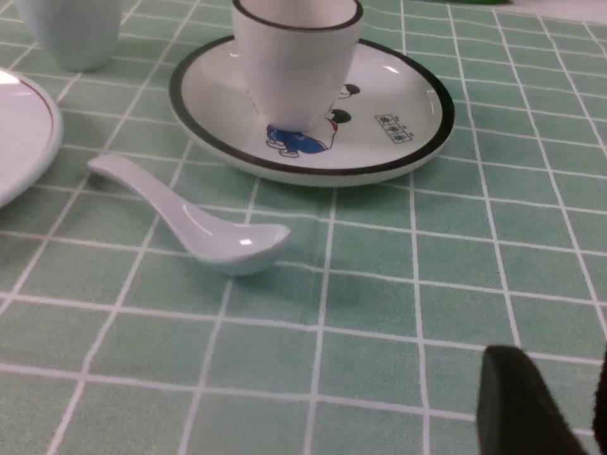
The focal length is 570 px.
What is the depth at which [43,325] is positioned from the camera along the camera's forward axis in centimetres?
27.3

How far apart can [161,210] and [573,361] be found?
22.6 cm

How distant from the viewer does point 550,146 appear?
16.42 inches

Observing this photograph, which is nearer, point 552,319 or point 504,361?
point 504,361

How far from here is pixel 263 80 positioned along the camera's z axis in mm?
362

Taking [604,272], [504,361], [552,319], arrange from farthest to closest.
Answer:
[604,272] → [552,319] → [504,361]

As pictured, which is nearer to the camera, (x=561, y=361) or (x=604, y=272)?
(x=561, y=361)

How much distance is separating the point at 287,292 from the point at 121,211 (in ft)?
0.36

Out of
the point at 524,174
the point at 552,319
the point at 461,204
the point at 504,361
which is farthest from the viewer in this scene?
the point at 524,174

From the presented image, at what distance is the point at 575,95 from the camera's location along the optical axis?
1.567 feet

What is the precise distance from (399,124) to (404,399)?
8.62 inches

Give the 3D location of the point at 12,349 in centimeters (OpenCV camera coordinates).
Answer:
(-12.6, 5.3, 26.2)

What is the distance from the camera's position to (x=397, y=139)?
0.40 m

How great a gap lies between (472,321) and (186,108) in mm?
221

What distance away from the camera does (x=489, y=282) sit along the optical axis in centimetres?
31.1

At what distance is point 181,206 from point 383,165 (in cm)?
12.0

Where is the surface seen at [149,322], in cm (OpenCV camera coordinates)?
(-7.2, 4.5, 27.7)

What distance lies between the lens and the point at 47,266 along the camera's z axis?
0.981 ft

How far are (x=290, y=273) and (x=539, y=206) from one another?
0.17 m

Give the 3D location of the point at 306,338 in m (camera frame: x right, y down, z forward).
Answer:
(0.002, 0.053, 0.275)

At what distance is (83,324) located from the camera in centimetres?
27.4

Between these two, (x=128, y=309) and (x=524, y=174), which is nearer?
(x=128, y=309)

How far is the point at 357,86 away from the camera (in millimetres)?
444
